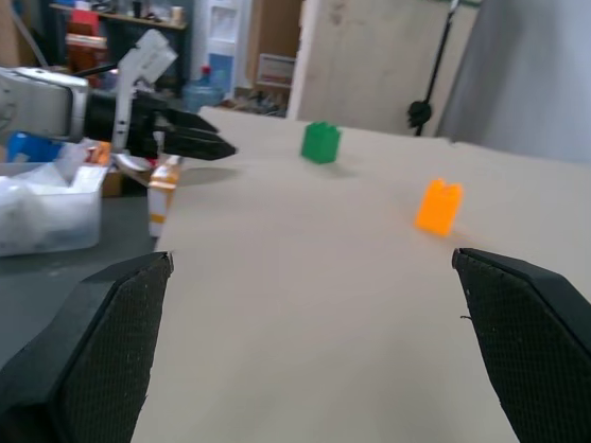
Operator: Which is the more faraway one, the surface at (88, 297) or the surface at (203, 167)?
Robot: surface at (203, 167)
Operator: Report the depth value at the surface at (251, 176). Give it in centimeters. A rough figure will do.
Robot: 44
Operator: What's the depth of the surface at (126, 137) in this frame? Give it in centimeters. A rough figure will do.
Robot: 40
